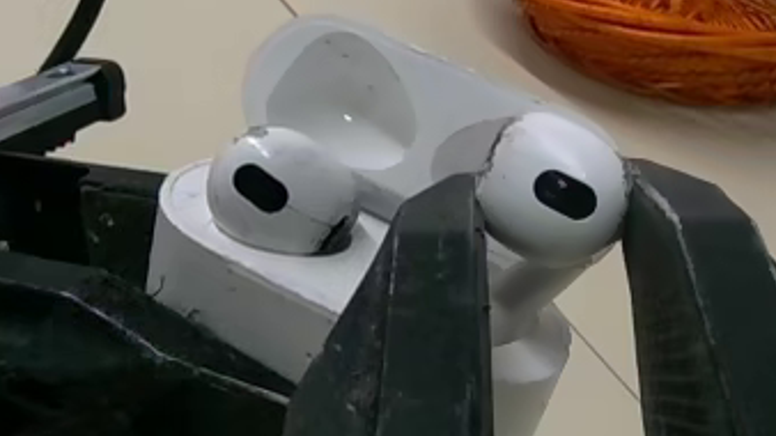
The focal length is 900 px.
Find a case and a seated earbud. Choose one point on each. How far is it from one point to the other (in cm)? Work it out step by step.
Case: at (251, 292), depth ≈ 11.1 cm
Seated earbud: at (281, 187), depth ≈ 11.5 cm
Gap across the image ≈ 1.3 cm
Depth gap = 11.5 - 11.1 = 0.4 cm
Total distance = sqrt(gap across the image^2 + depth gap^2) = sqrt(1.3^2 + 0.4^2) = 1.4 cm
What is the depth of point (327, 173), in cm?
12.0
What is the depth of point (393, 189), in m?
0.12
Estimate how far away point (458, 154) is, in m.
0.12
